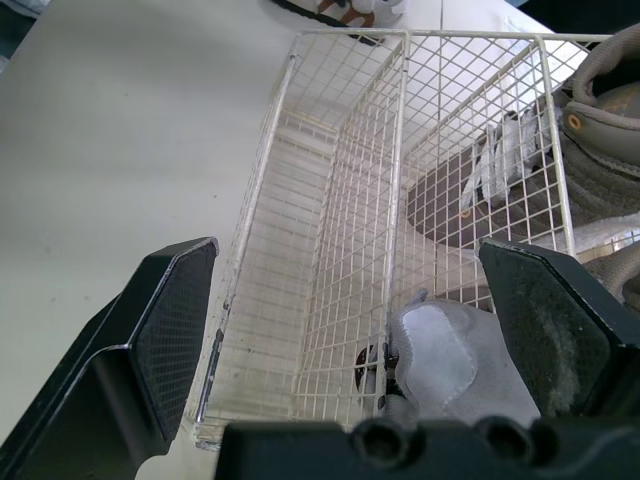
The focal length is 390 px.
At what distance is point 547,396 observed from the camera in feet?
0.241

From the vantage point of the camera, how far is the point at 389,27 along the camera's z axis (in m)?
0.405

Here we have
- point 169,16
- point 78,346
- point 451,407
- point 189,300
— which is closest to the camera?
point 78,346

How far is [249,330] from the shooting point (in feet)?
0.862

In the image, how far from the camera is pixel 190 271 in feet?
0.267

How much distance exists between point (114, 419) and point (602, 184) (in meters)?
0.208

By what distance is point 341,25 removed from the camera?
0.389 m

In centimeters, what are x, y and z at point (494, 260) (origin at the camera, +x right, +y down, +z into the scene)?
(4.3, 0.5, 9.6)

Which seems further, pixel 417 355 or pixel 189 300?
pixel 417 355

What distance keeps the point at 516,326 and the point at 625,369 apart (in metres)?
0.025

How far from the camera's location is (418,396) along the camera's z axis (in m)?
0.125

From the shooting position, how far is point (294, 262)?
0.962 ft

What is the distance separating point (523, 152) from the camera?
0.215 m

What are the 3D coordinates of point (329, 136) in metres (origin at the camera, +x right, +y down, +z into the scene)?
(0.007, -0.092, 0.348)

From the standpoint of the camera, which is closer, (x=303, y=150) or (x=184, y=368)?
(x=184, y=368)

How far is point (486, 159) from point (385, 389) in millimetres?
172

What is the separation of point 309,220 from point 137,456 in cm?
25.2

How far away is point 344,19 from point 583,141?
291 mm

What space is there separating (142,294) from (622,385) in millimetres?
79

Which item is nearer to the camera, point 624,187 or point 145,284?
point 145,284

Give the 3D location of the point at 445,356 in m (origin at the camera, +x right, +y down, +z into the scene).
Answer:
(0.039, 0.037, 0.123)

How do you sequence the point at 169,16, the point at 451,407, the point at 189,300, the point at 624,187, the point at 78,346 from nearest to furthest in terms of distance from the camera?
the point at 78,346 < the point at 189,300 < the point at 451,407 < the point at 624,187 < the point at 169,16

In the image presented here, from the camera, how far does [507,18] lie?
543 mm
